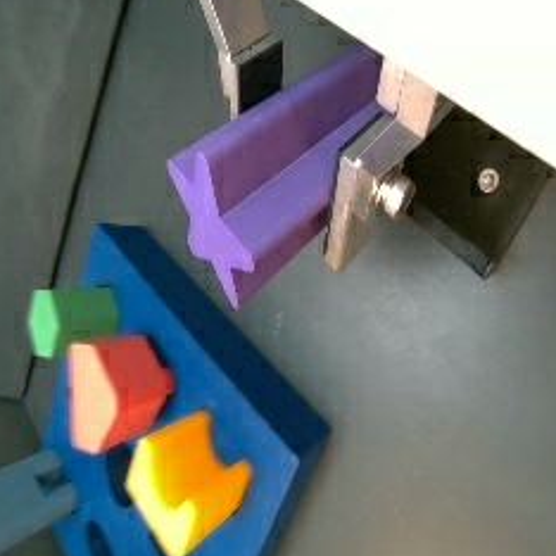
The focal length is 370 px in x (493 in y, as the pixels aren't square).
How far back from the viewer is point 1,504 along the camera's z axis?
11.84 inches

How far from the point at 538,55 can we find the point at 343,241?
0.070m

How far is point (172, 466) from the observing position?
0.221 m

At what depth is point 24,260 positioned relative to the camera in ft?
1.391

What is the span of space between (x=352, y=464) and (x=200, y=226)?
0.588 ft

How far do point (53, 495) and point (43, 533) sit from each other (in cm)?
13.4

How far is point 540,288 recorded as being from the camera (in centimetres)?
19.7

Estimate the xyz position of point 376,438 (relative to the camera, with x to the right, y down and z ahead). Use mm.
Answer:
(65, 79, 244)

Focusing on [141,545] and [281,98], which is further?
[141,545]

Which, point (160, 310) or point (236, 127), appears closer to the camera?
point (236, 127)

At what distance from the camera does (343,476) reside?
0.840ft

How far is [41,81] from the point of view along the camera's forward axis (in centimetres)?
36.7

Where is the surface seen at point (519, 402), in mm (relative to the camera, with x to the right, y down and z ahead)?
(131, 51, 202)

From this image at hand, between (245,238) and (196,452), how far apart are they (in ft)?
0.527

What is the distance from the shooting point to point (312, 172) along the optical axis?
0.131 meters

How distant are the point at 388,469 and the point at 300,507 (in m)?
0.073

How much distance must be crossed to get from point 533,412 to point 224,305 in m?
0.215

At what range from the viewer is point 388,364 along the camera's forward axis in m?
0.239

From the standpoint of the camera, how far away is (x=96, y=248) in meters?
0.317

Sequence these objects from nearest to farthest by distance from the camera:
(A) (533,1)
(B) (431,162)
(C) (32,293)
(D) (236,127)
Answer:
(A) (533,1), (D) (236,127), (B) (431,162), (C) (32,293)

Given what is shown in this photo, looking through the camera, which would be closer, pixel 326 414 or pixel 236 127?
pixel 236 127

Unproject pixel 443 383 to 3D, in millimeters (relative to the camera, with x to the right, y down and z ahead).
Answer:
(99, 47, 223)

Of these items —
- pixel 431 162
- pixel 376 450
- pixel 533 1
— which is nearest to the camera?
pixel 533 1
